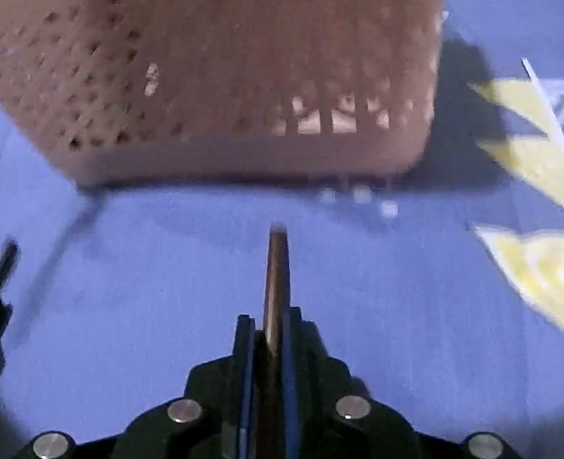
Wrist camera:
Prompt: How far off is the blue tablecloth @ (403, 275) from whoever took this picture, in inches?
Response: 5.1 in

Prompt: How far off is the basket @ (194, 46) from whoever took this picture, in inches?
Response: 4.2 in

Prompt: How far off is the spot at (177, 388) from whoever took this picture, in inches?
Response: 4.9 in

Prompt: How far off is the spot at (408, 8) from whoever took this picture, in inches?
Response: 3.6 in

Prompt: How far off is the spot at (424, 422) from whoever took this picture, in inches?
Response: 4.2 in

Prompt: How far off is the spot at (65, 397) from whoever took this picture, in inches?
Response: 5.1 in

